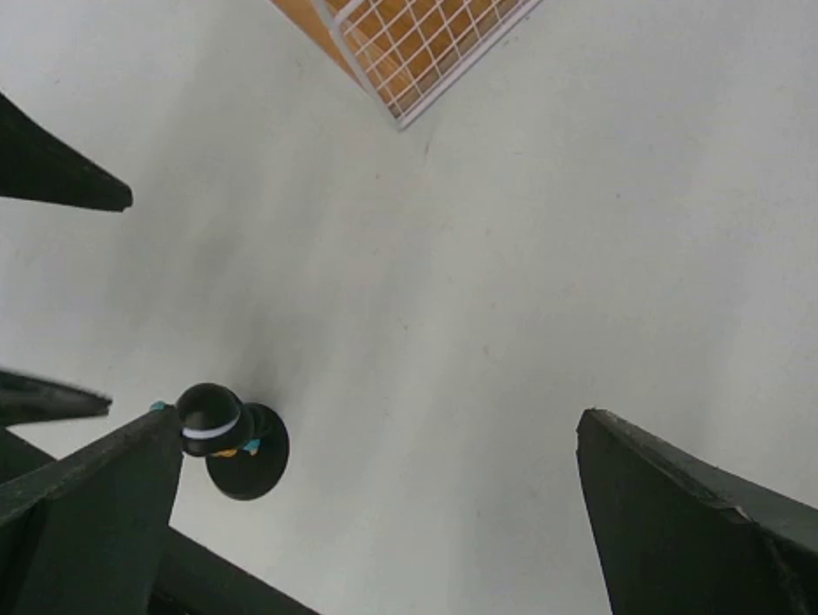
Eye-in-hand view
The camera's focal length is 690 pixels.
Report the depth value at the dark-haired figurine seen at [241, 438]. Roughly is fine. Write numbers in words.
twenty-nine centimetres

